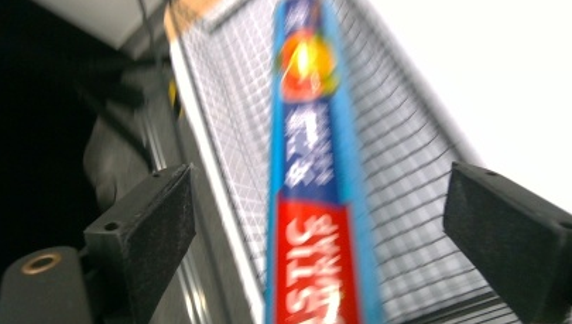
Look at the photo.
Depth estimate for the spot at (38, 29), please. 1107 millimetres
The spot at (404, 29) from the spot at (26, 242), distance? 1330 millimetres
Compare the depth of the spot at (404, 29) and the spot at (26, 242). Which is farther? the spot at (26, 242)
